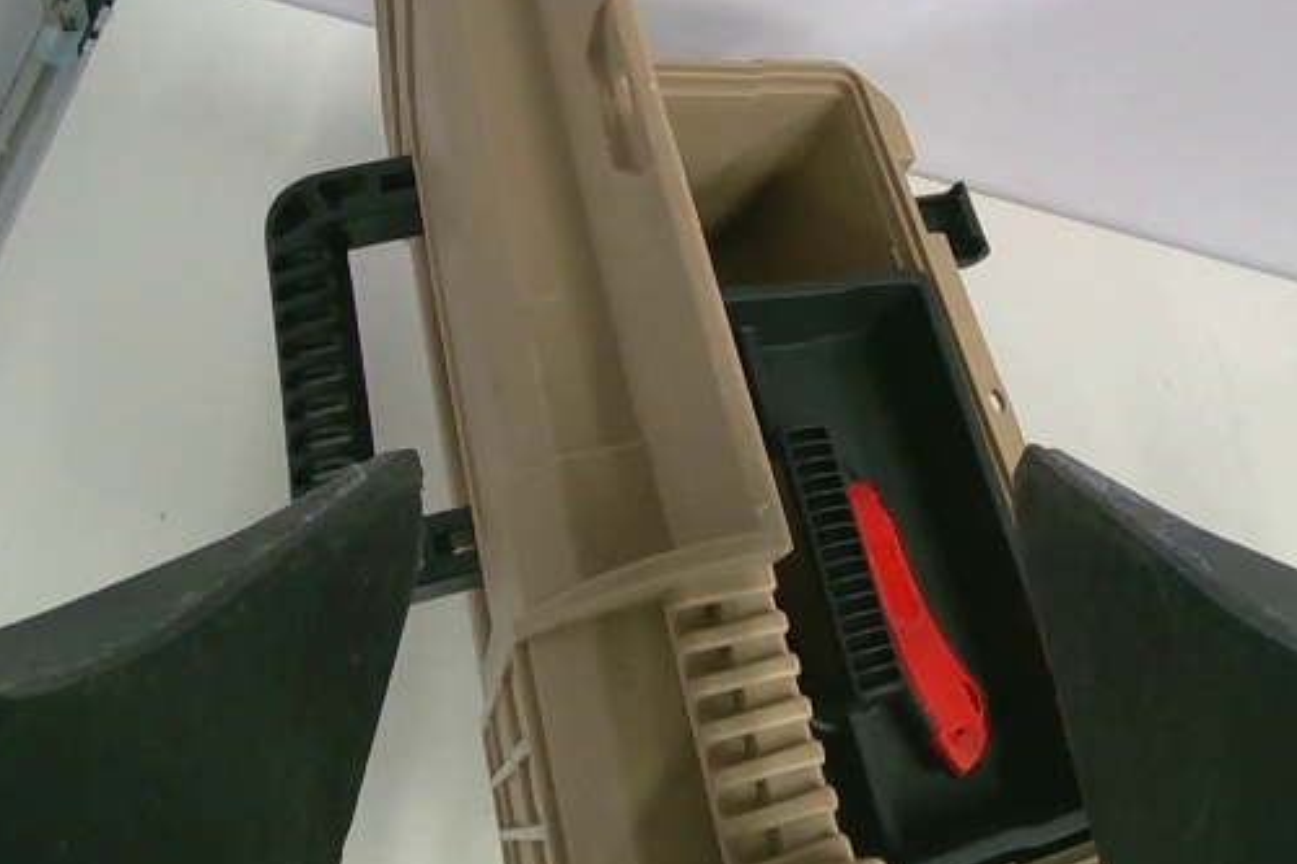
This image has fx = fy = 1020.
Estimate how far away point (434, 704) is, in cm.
53.0
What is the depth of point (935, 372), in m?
0.54
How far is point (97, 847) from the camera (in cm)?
7.3
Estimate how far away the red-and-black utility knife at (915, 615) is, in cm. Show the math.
True size ~ 13.9 cm
Edge pixels: (863, 484), (975, 764)
Apparent size = sqrt((975 - 863)**2 + (764 - 484)**2) = 302 px
Distance = focal length * true size / apparent size = 1020 * 13.9 / 302 = 46.9 cm
